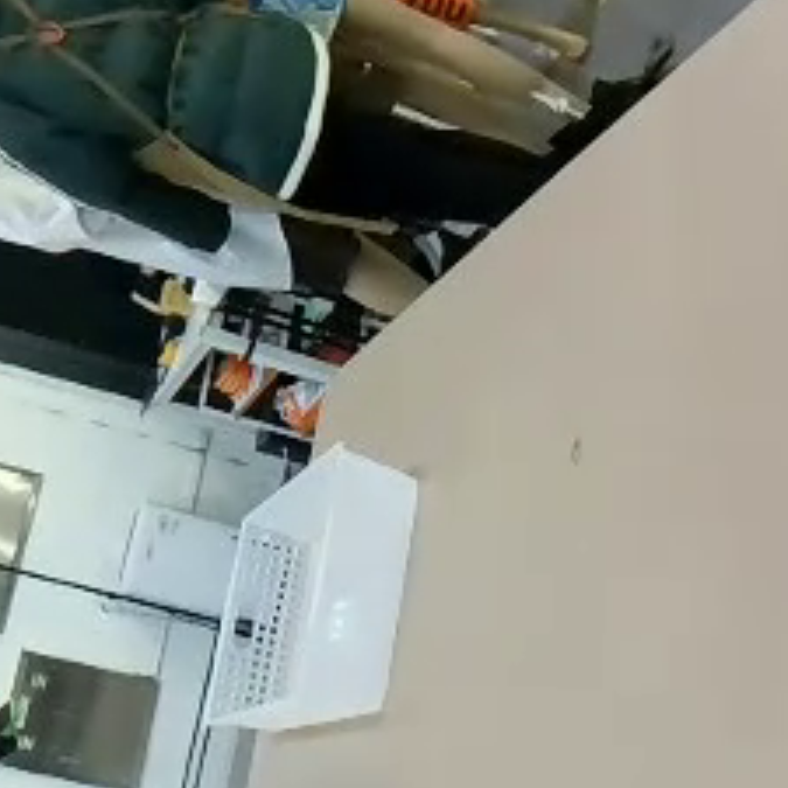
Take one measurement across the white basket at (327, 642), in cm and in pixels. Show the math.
Actual span ≈ 23.7 cm
Edge pixels: (292, 725), (338, 449)
Span in pixels = √((338 − 292)² + (725 − 449)²) = 280 px
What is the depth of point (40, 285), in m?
4.387
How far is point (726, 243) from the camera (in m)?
0.636
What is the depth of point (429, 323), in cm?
108.3
